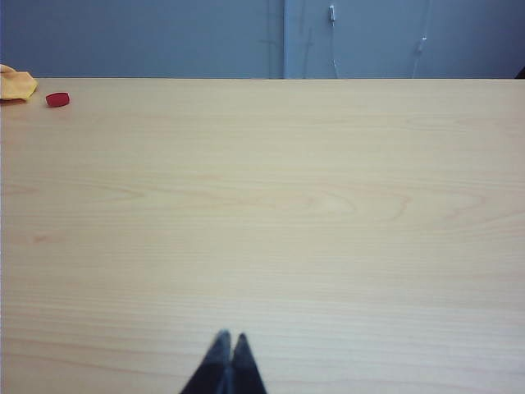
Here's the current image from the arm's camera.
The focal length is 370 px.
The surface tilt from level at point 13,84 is 51°.
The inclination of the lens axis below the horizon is 35°.
